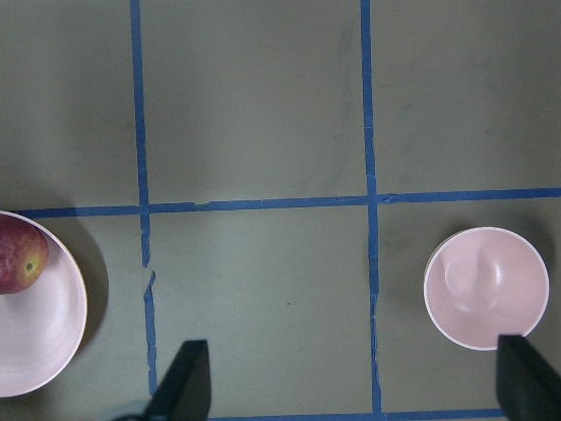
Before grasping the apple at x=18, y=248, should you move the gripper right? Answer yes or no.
no

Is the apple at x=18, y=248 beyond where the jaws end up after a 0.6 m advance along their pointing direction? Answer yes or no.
no

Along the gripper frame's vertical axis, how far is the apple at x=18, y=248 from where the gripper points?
down by 0.038 m

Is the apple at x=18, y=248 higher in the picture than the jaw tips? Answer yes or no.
yes

